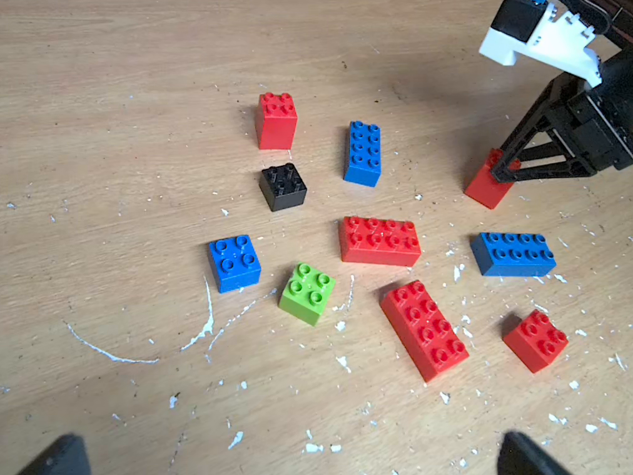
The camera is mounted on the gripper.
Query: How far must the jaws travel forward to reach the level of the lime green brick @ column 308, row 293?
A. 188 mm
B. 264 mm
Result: A
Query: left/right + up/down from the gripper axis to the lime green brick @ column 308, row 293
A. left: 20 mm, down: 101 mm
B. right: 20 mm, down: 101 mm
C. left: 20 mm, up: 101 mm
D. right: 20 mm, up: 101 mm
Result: B
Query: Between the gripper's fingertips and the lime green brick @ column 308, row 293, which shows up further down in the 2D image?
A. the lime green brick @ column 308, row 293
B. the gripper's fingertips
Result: B
